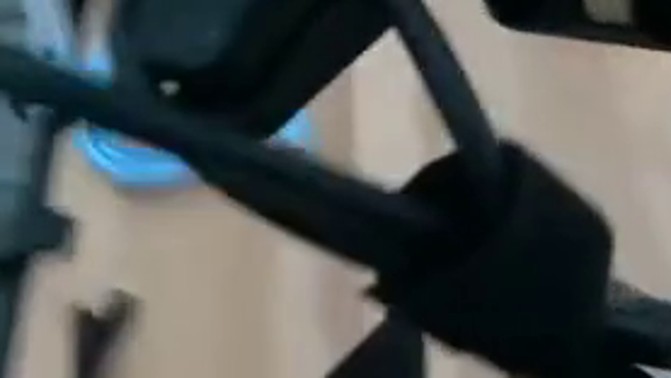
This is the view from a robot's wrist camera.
depth at the spot at pixel (396,180)	0.405 m
the spot at pixel (107,352) distance from lens	0.393 m
depth to the spot at pixel (226,238)	0.413 m
